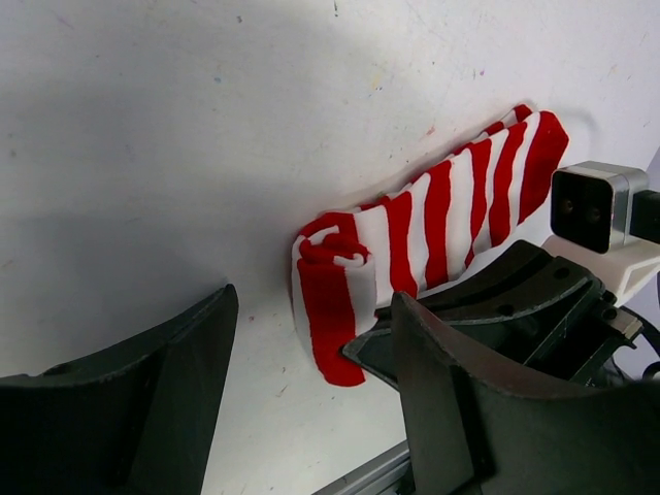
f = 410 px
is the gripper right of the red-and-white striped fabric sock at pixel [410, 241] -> No.
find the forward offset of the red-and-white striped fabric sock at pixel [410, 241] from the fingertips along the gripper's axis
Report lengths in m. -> Approximately 0.049 metres.
